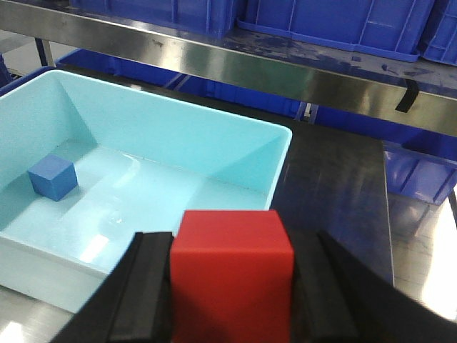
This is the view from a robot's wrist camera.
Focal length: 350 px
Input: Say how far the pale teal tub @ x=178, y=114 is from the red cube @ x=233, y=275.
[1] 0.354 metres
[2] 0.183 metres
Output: 1
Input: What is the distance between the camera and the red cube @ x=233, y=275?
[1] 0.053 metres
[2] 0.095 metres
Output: 2
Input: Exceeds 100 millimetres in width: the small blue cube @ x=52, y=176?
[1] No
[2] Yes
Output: 1
